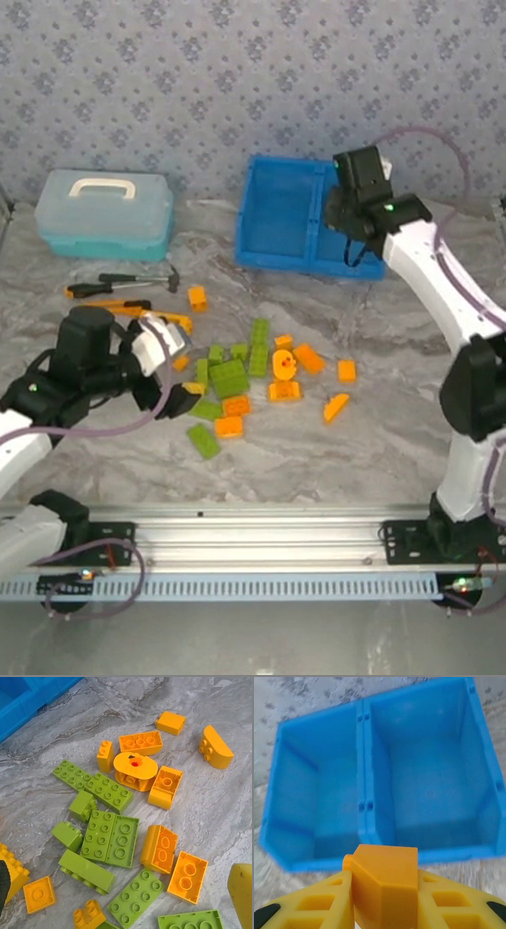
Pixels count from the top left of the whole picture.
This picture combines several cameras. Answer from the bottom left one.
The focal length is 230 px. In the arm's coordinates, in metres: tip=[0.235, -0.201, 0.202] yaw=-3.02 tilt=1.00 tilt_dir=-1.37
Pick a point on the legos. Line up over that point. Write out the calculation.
Legos: pixel (111, 836)
Where the gripper would land: (136, 909)
Offset right in the picture ≈ -0.027 m
Offset up in the picture ≈ 0.082 m
Picture right, in the arm's axes = (cos(yaw), sin(yaw)) = (cos(-3.02), sin(-3.02)) = (-0.993, -0.121)
Picture up, in the arm's axes = (-sin(yaw), cos(yaw)) = (0.121, -0.993)
Move = offset right * picture right + offset up * picture up = -0.027 * (-0.993, -0.121) + 0.082 * (0.121, -0.993) = (0.037, -0.078) m
Goal = tip + move = (0.235, -0.201) + (0.037, -0.078) = (0.272, -0.279) m
Distance to move = sqrt(0.037^2 + (-0.078)^2) = 0.086 m
Already lined up (within 0.02 m)? 0.086 >= 0.02, so no
